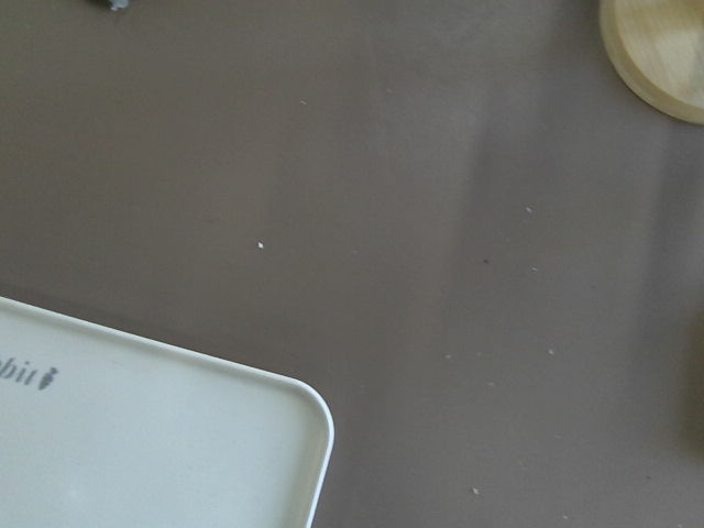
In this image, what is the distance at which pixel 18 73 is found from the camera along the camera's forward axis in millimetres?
361

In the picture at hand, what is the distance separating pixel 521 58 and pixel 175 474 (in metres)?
0.356

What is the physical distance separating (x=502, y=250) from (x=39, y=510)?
1.133 feet

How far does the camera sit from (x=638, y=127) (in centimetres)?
33.4

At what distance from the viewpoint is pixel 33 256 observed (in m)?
0.348

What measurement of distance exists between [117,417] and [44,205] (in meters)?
0.154

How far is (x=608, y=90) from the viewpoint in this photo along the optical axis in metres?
0.338

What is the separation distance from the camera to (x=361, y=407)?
327 millimetres

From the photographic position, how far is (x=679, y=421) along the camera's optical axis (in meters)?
0.315

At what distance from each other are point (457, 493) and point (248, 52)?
0.324m

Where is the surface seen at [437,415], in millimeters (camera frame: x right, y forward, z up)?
(53, 324, -97)

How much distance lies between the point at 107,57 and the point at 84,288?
16.4 centimetres

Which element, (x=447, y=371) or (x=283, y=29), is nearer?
(x=447, y=371)

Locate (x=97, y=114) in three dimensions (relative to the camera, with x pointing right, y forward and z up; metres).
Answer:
(-0.179, 0.355, 0.103)

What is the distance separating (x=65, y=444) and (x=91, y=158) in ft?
0.631

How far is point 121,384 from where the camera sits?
1.094 feet

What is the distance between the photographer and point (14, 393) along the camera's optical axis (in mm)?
336

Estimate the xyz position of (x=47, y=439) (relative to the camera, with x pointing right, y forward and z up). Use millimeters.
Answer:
(-200, 332, -116)

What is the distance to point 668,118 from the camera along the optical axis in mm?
334

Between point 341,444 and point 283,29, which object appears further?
point 283,29

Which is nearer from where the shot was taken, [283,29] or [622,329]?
[622,329]
